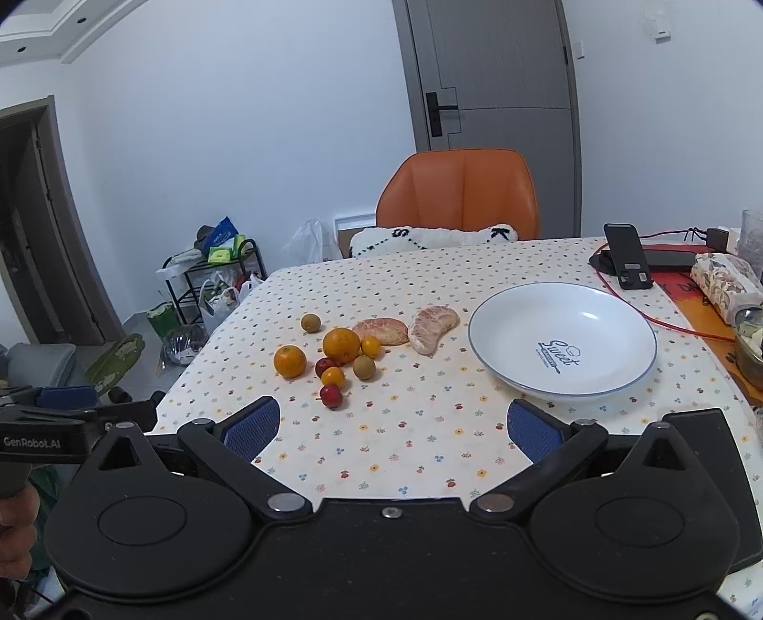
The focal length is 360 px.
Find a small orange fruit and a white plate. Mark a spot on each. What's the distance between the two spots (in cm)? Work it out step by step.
Small orange fruit: pixel (290, 362), depth ≈ 39.4 cm
White plate: pixel (552, 338), depth ≈ 38.3 cm
Offset in the image plane ≈ 30.3 cm
Depth offset = 39.4 - 38.3 = 1.1 cm
Distance = √(offset in the image plane² + depth offset²) = √(30.3² + 1.1²) = 30.3 cm
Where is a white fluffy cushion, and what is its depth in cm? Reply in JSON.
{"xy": [372, 242], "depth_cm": 98.4}
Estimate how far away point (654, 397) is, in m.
0.277
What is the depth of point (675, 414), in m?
0.238
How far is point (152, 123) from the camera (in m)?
1.613
